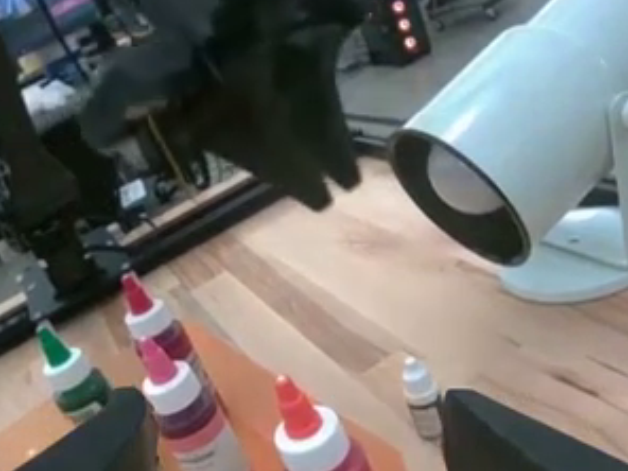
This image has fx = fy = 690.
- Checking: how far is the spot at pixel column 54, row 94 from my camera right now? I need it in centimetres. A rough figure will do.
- 138 cm
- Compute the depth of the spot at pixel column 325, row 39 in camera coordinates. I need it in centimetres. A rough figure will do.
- 35 cm
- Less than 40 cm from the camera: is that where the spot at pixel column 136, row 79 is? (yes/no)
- Yes
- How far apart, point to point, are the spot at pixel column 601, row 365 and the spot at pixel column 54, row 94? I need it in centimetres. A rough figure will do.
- 126 cm
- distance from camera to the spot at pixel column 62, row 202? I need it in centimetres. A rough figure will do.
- 70 cm
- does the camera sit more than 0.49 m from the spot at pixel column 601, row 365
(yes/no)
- No
